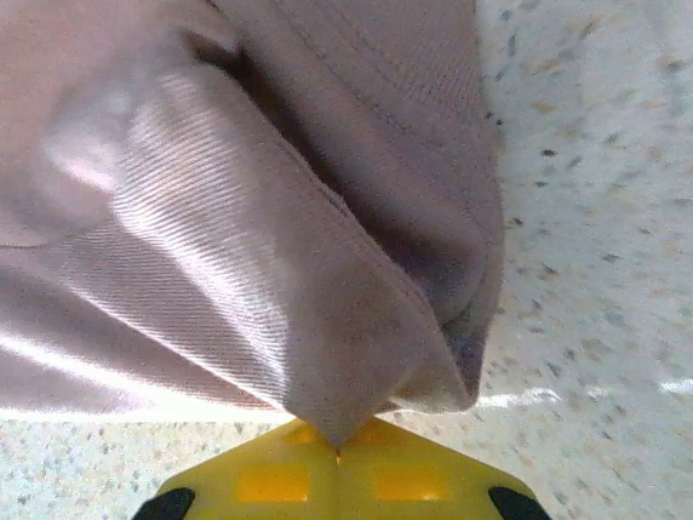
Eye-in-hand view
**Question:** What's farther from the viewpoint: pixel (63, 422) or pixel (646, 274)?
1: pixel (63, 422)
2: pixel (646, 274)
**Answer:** 1

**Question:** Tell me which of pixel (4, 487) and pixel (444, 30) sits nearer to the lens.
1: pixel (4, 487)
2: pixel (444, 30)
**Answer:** 2

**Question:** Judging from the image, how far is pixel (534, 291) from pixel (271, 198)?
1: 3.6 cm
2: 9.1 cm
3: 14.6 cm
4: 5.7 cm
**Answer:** 4

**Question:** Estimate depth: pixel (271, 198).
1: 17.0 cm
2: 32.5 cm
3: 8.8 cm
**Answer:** 3

